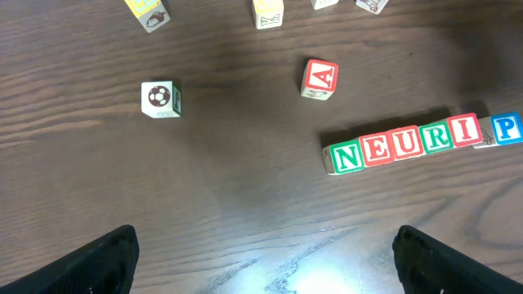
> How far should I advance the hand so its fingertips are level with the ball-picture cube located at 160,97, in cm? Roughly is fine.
18 centimeters
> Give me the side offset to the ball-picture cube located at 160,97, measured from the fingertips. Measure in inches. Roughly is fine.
4 inches left
